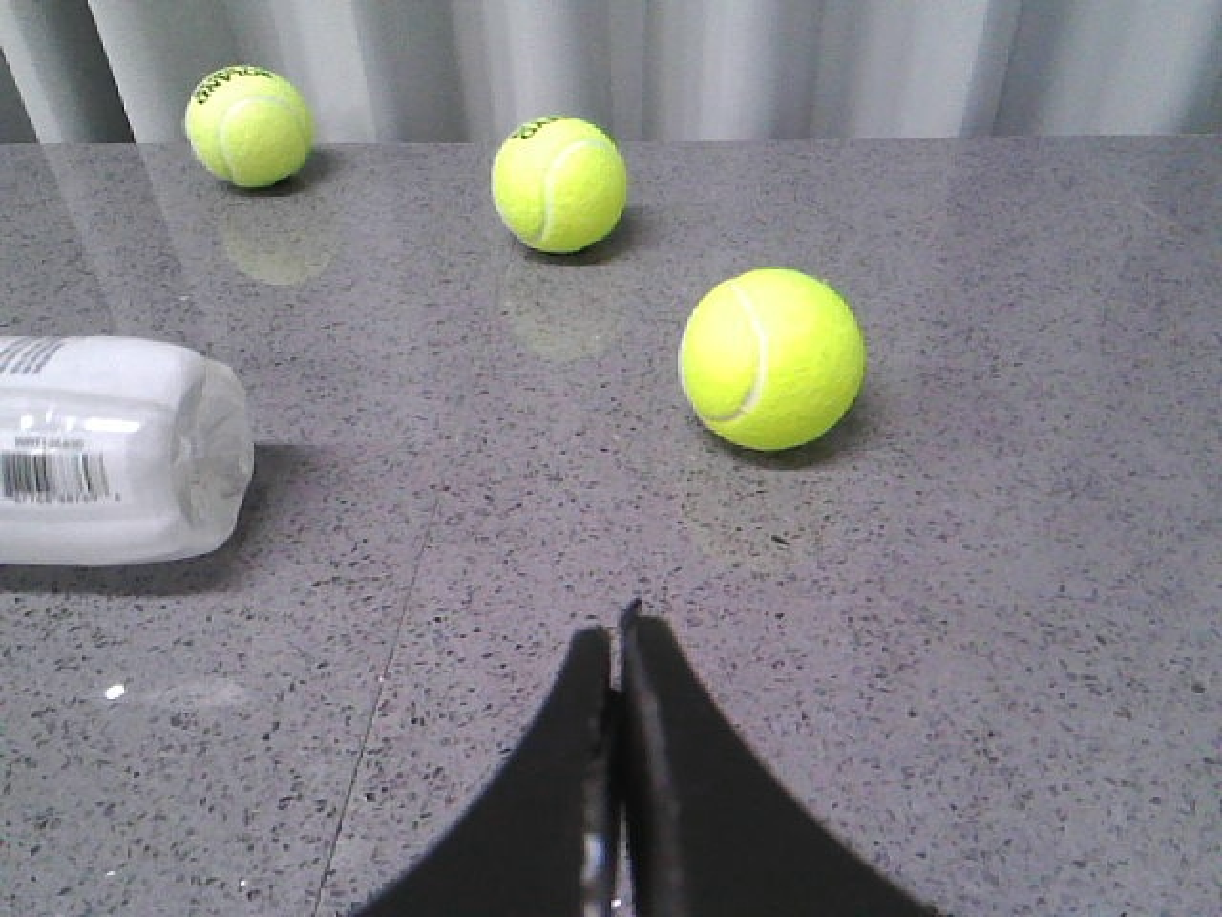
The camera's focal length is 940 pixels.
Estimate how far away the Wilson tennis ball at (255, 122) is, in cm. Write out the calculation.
True size ~ 6.6 cm
Opposite edges: (196, 152), (301, 99)
Size in pixels = sqrt((301 - 196)**2 + (152 - 99)**2) = 118 px
Depth = focal length * true size / size in pixels = 940 * 6.6 / 118 = 52.6 cm
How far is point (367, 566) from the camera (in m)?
0.32
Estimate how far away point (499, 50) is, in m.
0.60
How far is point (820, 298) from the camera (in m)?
0.33
